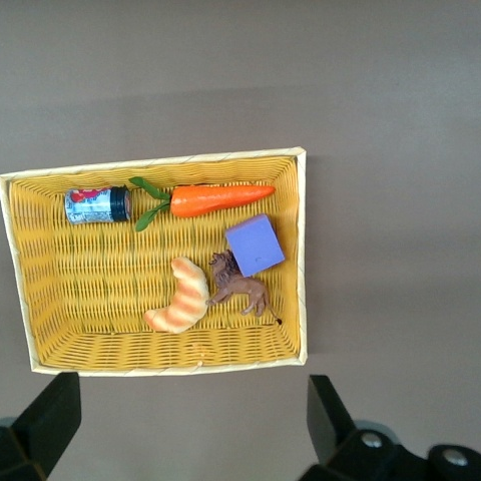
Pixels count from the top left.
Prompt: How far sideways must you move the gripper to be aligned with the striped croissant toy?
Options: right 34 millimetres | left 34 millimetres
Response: left 34 millimetres

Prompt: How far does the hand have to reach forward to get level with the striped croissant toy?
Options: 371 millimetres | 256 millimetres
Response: 371 millimetres

